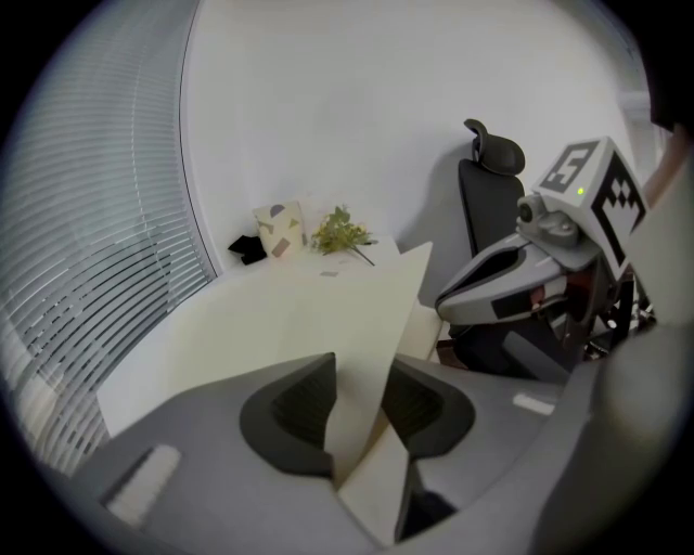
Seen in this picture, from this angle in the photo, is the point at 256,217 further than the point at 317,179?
No

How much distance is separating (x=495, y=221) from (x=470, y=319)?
0.429m

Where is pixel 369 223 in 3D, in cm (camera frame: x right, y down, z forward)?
(7.8, -20.5, 62.3)

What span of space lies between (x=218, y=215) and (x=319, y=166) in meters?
0.406

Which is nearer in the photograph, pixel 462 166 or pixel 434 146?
pixel 462 166

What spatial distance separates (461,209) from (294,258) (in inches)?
25.93

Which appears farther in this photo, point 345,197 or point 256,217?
point 345,197

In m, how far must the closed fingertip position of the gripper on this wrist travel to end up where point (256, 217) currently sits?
0.569

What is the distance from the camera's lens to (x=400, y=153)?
1.612 ft

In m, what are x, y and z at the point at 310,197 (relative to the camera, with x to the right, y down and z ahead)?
(-0.154, -0.310, 0.602)

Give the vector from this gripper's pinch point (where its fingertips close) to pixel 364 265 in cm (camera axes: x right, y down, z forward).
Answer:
(3.1, -8.0, 30.0)

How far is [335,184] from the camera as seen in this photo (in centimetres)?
57.0

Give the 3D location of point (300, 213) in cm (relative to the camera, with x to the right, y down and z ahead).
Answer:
(-18.4, -23.7, 57.9)

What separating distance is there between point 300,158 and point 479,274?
0.680 meters

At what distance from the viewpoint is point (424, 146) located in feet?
1.531

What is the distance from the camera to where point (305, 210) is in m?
0.627

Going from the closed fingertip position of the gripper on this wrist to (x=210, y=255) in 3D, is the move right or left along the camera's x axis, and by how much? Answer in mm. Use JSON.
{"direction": "left", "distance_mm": 466}

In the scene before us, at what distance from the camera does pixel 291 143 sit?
0.506m

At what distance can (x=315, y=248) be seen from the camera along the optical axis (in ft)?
1.762

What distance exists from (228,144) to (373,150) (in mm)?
559

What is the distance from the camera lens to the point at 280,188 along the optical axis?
0.593 m

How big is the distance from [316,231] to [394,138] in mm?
441

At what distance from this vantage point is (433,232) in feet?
1.989

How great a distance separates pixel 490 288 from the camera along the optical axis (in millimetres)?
97
